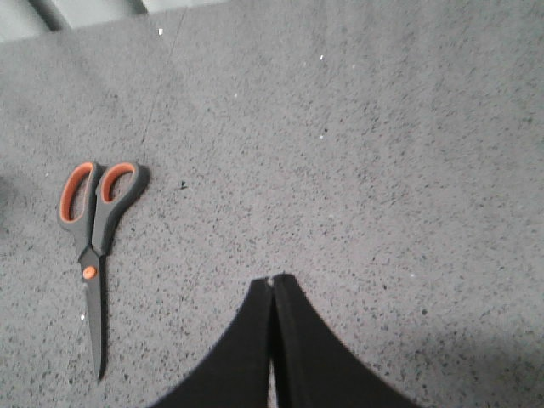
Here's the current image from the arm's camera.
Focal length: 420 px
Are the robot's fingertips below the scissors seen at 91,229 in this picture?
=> yes
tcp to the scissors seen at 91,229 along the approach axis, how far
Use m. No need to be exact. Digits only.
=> 0.22
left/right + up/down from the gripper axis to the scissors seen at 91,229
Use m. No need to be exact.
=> 0.15 left, 0.08 down
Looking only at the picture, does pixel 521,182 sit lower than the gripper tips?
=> no
